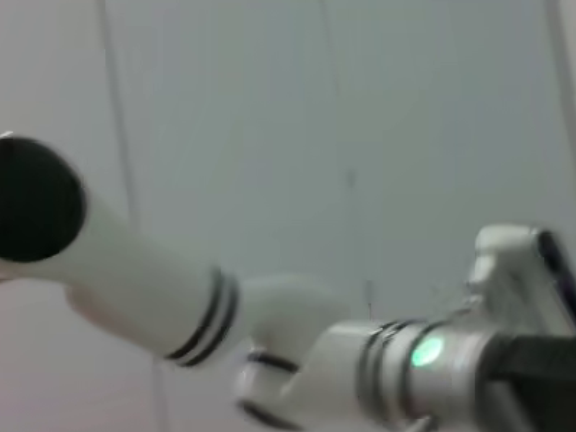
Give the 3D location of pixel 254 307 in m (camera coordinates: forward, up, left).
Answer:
(0.499, -0.051, 0.019)

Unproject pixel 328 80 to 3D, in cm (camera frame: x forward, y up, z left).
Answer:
(116.5, 18.3, -5.4)

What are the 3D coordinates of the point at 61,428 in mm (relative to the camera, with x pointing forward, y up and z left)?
(1165, -270, 288)

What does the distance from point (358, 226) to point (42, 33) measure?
0.494 meters

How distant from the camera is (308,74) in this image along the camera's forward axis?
1.167 m

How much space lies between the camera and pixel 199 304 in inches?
18.97

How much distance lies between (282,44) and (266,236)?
0.259m

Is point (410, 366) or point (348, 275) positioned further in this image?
point (348, 275)

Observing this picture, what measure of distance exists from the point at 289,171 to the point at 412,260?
0.662ft

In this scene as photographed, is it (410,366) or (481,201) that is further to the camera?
(481,201)

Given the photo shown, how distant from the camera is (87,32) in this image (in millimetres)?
1185

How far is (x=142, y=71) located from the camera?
1.179 meters

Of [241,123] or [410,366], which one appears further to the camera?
[241,123]

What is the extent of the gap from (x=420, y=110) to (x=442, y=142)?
0.052 m

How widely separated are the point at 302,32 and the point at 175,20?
0.171 meters

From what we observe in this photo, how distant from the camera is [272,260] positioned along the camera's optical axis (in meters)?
1.161

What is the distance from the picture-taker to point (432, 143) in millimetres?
1155

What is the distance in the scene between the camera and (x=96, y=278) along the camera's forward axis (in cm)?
45.2

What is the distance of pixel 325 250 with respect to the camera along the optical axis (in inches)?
45.59

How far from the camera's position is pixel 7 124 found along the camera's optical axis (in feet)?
3.890

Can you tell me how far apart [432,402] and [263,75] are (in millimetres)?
815
